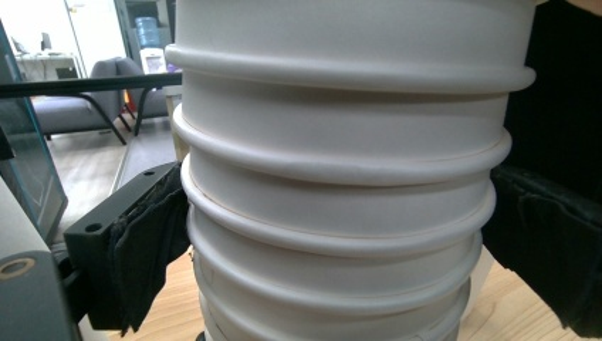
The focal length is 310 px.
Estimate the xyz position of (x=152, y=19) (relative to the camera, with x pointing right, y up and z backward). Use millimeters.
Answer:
(-1999, 2043, -4129)

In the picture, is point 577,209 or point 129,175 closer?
point 577,209

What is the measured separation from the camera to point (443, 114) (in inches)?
1.92

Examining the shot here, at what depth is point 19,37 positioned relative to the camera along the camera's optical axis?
359.7cm

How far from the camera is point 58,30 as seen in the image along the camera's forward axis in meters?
3.75

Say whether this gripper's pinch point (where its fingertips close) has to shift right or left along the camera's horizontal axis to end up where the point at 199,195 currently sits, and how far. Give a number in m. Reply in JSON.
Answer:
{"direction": "left", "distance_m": 0.030}

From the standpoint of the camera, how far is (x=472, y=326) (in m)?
0.28

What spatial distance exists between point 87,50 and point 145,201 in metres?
4.97

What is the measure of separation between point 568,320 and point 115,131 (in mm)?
3285

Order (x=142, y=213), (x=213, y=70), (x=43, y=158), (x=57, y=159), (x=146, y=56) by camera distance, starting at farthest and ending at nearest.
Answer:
(x=146, y=56)
(x=57, y=159)
(x=43, y=158)
(x=142, y=213)
(x=213, y=70)

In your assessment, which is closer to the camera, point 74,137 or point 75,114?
point 75,114

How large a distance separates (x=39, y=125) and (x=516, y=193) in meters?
2.07

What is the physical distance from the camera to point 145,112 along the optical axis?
3.15 metres

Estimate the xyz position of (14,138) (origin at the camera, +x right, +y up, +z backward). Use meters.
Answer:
(-1.216, 0.136, -1.301)

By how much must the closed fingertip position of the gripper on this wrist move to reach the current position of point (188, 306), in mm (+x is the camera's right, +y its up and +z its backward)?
(-124, -130, -198)

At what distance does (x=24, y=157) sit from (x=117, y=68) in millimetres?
1943

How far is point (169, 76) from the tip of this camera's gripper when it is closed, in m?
1.04

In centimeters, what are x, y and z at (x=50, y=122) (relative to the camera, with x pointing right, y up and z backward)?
(-209.5, 39.9, -255.6)

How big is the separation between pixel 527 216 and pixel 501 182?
10mm

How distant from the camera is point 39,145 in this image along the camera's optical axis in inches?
60.45

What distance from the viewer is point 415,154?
0.163 feet

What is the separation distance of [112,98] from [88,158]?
705 millimetres

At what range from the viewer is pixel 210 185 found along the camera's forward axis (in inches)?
2.38

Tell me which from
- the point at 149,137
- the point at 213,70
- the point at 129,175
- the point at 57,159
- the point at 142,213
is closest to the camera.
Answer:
the point at 213,70

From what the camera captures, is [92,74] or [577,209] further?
[92,74]

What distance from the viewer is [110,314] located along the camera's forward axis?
6.5 cm

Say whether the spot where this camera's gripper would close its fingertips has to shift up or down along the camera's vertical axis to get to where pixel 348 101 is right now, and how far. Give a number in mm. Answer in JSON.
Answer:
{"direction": "up", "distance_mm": 18}
